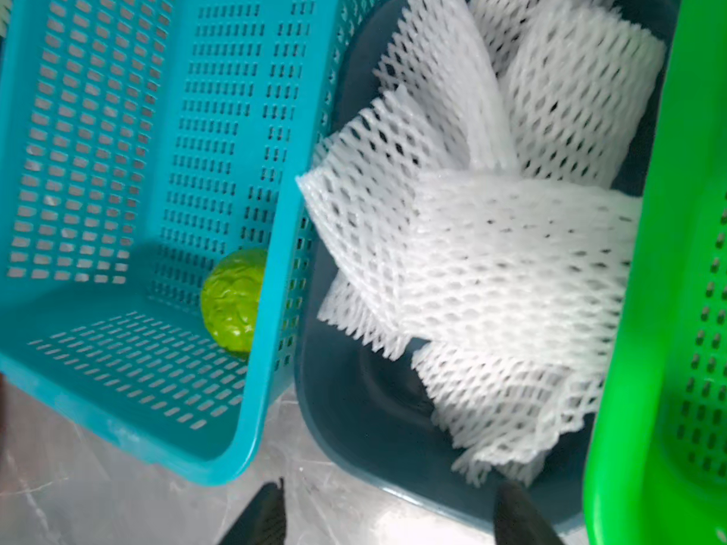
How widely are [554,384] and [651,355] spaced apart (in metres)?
0.07

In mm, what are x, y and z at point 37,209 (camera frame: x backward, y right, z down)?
(-310, -243, -44)

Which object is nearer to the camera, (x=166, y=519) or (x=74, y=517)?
(x=166, y=519)

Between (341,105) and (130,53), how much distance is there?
0.790ft

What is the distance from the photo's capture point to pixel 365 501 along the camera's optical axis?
0.902ft

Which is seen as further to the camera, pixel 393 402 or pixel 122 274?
pixel 122 274

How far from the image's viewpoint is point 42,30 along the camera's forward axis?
0.966 ft

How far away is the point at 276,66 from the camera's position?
31.8 centimetres

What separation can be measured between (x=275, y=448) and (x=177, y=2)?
36.5cm

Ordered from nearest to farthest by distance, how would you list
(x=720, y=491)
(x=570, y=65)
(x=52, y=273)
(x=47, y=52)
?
(x=570, y=65)
(x=720, y=491)
(x=47, y=52)
(x=52, y=273)

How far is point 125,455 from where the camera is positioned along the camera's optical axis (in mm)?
377

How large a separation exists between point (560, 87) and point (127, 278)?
0.36m

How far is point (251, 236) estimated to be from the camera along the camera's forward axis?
0.32 metres

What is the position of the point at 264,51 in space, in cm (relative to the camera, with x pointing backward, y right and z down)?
(-32.4, -7.8, -16.5)

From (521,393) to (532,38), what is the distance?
0.519ft

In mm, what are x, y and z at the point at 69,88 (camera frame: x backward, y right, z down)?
(-313, -222, -130)

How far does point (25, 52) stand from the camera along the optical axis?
11.39 inches

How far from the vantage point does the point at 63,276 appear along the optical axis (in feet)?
1.08

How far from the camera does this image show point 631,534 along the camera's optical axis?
0.13 meters

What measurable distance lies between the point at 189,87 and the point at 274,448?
0.969 ft

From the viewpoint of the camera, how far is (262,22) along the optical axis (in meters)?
0.33

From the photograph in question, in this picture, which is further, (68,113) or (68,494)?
(68,494)

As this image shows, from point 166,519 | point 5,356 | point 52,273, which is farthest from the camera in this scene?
point 166,519
